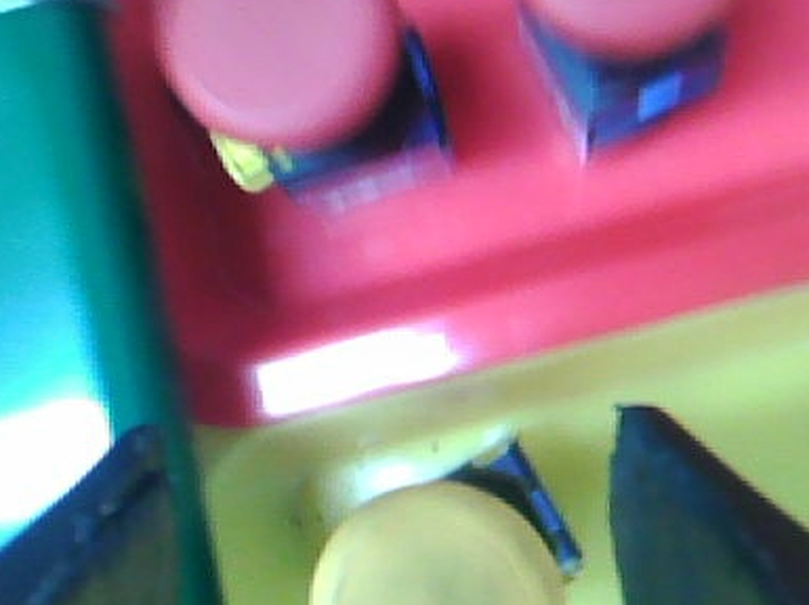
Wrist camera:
Query: what's the forward distance to the yellow button from the fingertips along the tool axis
Give it in inches.
Result: Around 1.1 in to go.
Query: Measure the sideways offset of the yellow button from the jaws. Give it in inches.
Result: 0.2 in right.
Query: Looking at the wrist camera feed, what's the up/down separation between the yellow button and the gripper's pointing line? Give it in inches.
Result: The yellow button is 1.5 in down.
